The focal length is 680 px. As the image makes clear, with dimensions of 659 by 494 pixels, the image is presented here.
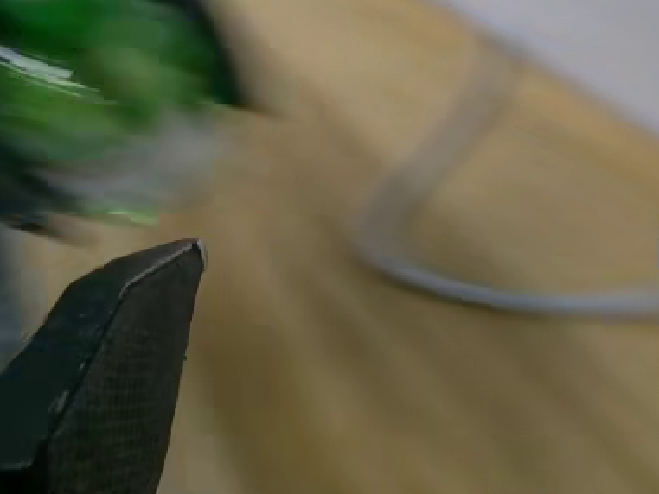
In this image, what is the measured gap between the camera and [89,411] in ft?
0.222

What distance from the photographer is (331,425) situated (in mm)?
248

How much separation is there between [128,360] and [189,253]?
0.090ft

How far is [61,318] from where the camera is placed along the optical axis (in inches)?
3.00

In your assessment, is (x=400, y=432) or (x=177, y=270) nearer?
(x=177, y=270)

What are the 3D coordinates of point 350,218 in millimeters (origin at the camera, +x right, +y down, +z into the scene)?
(10, -13, 312)

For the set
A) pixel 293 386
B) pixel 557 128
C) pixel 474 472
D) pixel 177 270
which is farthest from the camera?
pixel 557 128

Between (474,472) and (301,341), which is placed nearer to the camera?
(474,472)

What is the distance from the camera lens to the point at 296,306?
28.6 cm

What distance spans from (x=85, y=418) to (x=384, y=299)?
21.6cm

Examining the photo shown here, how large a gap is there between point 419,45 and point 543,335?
21.0 centimetres

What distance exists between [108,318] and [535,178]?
0.841ft

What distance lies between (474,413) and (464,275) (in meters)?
0.061

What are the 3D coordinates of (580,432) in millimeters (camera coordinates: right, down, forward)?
(81, 60, 217)

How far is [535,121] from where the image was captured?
32.3 cm

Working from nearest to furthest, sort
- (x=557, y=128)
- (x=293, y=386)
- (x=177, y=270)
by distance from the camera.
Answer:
(x=177, y=270) → (x=293, y=386) → (x=557, y=128)

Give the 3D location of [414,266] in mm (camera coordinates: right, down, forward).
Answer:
(36, 8, 285)

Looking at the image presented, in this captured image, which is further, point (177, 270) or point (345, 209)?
point (345, 209)

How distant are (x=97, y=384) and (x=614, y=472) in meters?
0.181

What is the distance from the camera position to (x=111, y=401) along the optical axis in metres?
0.072

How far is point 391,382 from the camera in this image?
0.253 metres

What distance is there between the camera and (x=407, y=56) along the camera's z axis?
1.263 feet

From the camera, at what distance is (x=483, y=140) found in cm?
32.4
